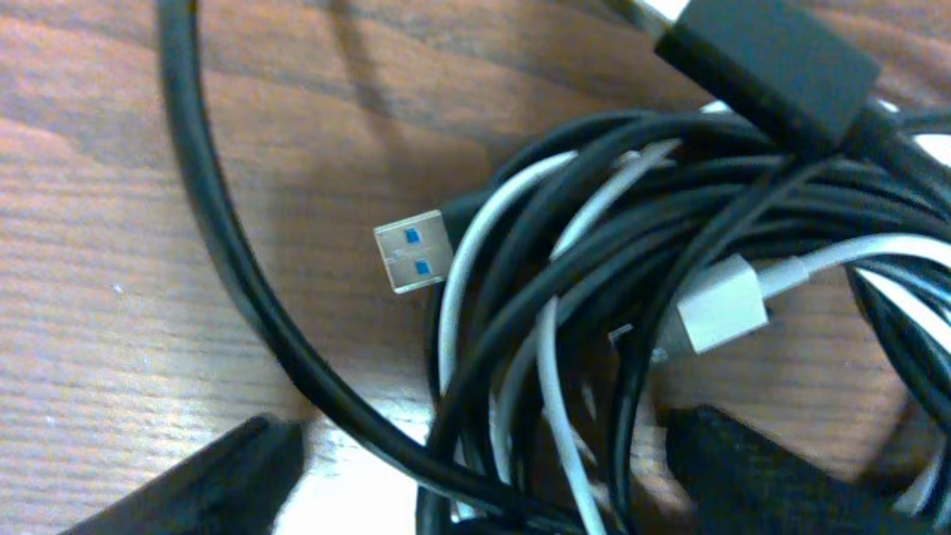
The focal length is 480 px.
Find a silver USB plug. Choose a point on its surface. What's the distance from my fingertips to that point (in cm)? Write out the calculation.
Where the fingertips would meet: pixel (474, 439), depth ~ 9.5 cm
Silver USB plug: pixel (410, 238), depth ~ 8.5 cm
Forward = object depth - fingertip depth = 8.5 - 9.5 = -1.0 cm
Right of the fingertips ~ -1.1 cm
Down from the fingertips ~ -3.9 cm
Straight-line distance = sqrt(forward**2 + right**2 + down**2) = sqrt((-1.0)**2 + (-1.1)**2 + (-3.9)**2) = 4.2 cm
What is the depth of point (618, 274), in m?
0.073
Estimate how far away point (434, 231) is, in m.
0.085
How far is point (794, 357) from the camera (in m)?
0.101
